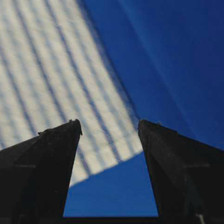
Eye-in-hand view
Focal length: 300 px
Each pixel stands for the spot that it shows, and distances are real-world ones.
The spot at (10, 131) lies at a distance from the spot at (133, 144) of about 10.6 centimeters.
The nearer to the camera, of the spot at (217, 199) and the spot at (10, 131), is the spot at (217, 199).
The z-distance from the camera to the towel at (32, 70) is 27.0 centimeters.
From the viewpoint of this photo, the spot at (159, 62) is 27.2 centimeters away.
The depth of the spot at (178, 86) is 26.7 centimeters.
